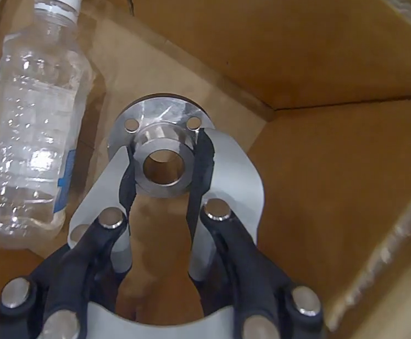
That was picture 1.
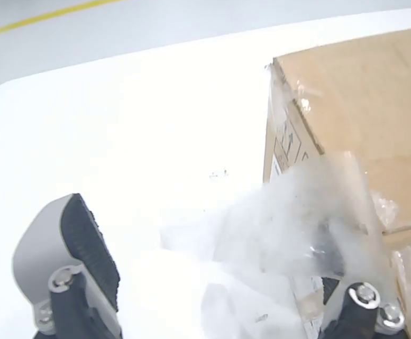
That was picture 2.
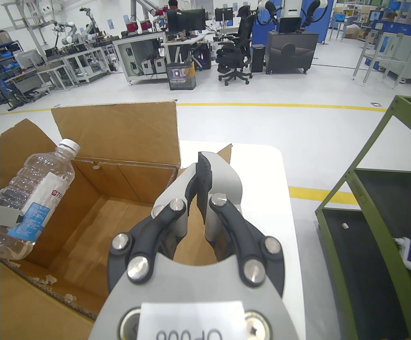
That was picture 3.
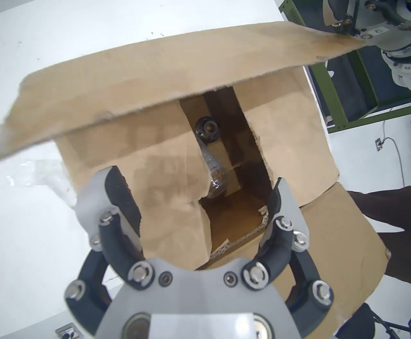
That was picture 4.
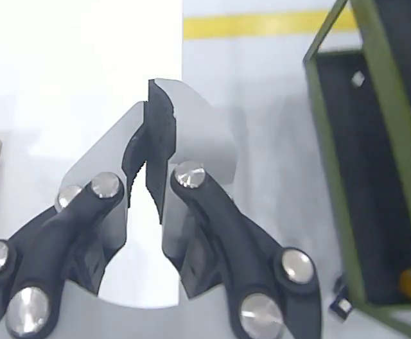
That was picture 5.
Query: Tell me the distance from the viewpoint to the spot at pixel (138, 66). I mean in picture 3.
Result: I'd say 124.0 in.
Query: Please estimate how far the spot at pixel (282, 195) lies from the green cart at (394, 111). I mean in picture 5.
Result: The distance is about 18.2 in.
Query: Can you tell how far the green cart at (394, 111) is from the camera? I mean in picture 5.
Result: The depth is 21.7 in.
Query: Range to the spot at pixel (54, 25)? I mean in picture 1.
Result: Estimated at 6.5 in.
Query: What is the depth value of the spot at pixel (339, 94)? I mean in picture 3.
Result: I'd say 80.2 in.
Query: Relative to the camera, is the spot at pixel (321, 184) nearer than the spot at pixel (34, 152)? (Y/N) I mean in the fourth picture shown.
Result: Y
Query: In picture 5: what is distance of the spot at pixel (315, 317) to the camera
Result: About 2.9 in from the camera.
